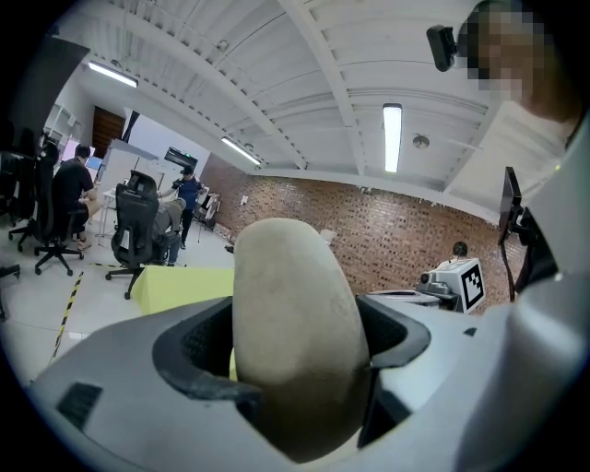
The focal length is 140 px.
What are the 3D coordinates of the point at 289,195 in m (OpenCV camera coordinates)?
(-0.176, -0.933, 3.546)

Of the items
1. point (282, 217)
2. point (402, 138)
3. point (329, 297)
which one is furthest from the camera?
point (282, 217)

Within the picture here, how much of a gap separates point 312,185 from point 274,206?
3.823ft

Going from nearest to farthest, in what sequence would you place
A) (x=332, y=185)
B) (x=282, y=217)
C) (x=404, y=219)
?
1. (x=404, y=219)
2. (x=332, y=185)
3. (x=282, y=217)

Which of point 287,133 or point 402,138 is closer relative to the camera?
point 402,138

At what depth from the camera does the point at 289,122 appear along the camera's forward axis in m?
2.14

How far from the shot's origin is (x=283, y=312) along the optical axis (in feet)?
0.24

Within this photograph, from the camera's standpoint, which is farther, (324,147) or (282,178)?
(282,178)

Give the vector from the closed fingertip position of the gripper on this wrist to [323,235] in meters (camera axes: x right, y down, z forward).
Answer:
(0.521, 0.022, 2.549)

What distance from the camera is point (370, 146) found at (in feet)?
6.67

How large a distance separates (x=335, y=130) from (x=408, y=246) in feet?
7.80

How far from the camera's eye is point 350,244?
2.59 meters

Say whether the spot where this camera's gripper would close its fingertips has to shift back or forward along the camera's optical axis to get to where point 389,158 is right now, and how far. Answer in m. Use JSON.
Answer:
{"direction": "forward", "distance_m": 1.457}

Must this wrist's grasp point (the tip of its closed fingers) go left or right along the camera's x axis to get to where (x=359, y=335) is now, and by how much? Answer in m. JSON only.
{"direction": "right", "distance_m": 0.032}

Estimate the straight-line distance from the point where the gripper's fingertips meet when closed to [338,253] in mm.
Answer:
2727

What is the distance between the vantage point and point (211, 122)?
2.54 meters

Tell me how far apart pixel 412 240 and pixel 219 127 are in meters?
4.88

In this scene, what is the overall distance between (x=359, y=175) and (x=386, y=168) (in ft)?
3.03

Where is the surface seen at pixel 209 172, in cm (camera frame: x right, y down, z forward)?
(-433.7, -297.2, 606.4)

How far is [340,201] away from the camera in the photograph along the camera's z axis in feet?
9.32

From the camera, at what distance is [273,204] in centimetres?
375.8

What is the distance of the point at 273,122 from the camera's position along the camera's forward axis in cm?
224.5

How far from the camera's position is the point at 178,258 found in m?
1.97

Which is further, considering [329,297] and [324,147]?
[324,147]

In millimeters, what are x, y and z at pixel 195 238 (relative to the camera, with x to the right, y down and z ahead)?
(-2776, 186, 3386)

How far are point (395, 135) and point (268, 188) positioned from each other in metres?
3.40

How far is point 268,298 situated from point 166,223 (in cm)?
193.5
